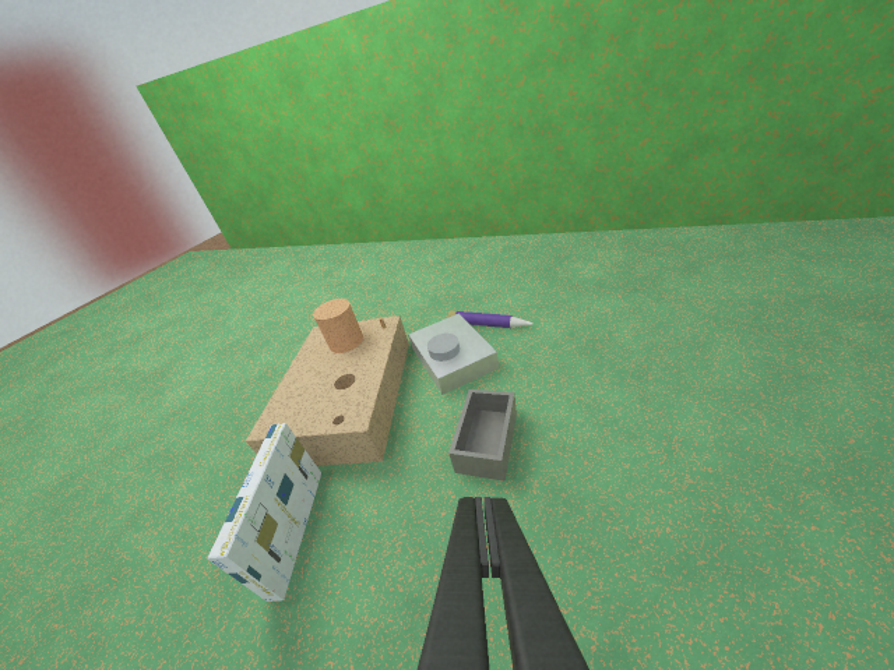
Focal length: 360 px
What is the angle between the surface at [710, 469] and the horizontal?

about 0°

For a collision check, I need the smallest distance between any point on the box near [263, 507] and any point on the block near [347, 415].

about 9 mm

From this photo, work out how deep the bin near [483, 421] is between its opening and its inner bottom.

about 26 mm

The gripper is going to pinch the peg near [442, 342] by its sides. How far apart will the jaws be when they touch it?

about 37 mm

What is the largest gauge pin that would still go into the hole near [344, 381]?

about 24 mm

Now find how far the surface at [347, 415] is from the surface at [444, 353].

about 125 mm

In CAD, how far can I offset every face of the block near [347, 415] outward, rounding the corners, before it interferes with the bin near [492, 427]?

about 74 mm

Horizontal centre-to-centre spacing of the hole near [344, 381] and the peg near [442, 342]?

about 117 mm

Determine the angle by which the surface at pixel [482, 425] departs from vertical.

about 90°

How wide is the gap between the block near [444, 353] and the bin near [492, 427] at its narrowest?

about 38 mm

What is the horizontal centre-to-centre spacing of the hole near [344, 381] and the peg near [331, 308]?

about 75 mm

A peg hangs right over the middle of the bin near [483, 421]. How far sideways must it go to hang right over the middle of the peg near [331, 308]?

about 206 mm

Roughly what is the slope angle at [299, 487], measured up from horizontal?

about 90°

